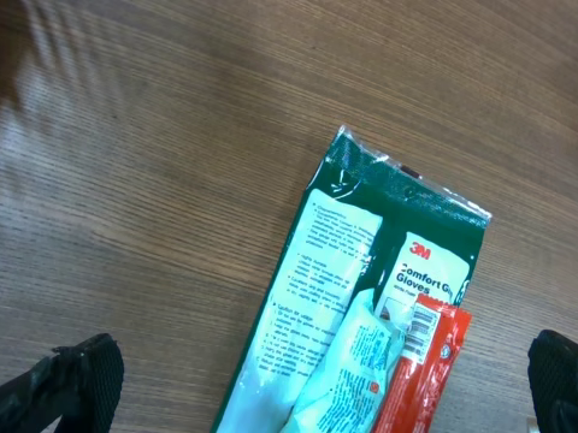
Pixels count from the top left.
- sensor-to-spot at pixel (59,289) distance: 22.3 cm
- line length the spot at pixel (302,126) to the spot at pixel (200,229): 9.7 cm
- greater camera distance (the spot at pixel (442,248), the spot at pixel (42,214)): The spot at pixel (442,248)
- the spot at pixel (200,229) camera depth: 24.4 cm
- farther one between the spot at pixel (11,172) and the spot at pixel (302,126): The spot at pixel (302,126)
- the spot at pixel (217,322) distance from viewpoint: 23.9 cm
